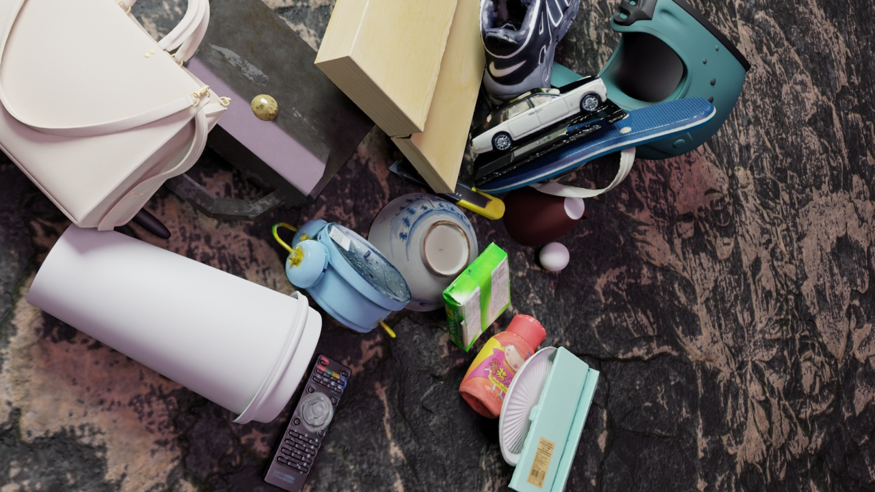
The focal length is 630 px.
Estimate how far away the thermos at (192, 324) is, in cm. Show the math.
Edge pixels: (57, 240), (300, 381)
Actual size across the view ≈ 25.2 cm
Size in pixels = √((300 − 57)² + (381 − 240)²) = 281 px
Distance from the camera = focal length × actual size ÷ size in pixels = 630 × 25.2 ÷ 281 = 56.5 cm
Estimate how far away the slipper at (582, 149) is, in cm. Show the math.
Edge pixels: (477, 187), (713, 105)
Actual size across the view ≈ 31.1 cm
Size in pixels = √((713 − 477)² + (187 − 105)²) = 250 px
Distance from the camera = focal length × actual size ÷ size in pixels = 630 × 31.1 ÷ 250 = 78.4 cm
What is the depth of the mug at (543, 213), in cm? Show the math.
Edge pixels: (502, 216), (583, 216)
Actual size across the view ≈ 10.7 cm
Size in pixels = 583 − 502 = 81 px
Distance from the camera = focal length × actual size ÷ size in pixels = 630 × 10.7 ÷ 81 = 83.2 cm
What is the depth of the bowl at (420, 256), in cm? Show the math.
Edge pixels: (386, 205), (442, 305)
Actual size across the view ≈ 13.6 cm
Size in pixels = √((442 − 386)² + (305 − 205)²) = 115 px
Distance from the camera = focal length × actual size ÷ size in pixels = 630 × 13.6 ÷ 115 = 74.5 cm
